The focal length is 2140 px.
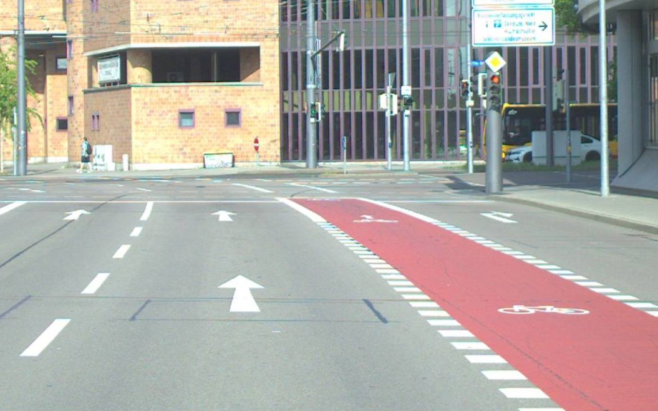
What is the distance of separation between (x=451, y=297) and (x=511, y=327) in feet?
9.73

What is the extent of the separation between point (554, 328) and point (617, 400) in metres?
4.86

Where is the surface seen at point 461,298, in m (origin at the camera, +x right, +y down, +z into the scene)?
(1.27, 0.88, 20.45)

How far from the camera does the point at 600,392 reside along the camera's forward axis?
42.4 feet

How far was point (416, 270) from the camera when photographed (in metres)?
24.8

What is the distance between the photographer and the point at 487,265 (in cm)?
2609

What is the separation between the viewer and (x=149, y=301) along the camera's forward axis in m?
19.8

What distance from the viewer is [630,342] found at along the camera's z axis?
1616cm

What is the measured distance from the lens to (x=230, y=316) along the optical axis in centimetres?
1819

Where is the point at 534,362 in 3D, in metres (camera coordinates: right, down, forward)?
(1.41, 1.08, 14.76)

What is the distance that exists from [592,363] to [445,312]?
14.5 feet

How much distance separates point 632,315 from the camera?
18872 millimetres

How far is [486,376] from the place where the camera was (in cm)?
1368

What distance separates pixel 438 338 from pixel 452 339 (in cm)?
11

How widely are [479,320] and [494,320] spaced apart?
127 millimetres

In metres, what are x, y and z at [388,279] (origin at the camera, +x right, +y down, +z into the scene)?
(0.64, 0.79, 23.19)

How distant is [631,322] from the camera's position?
1817 cm
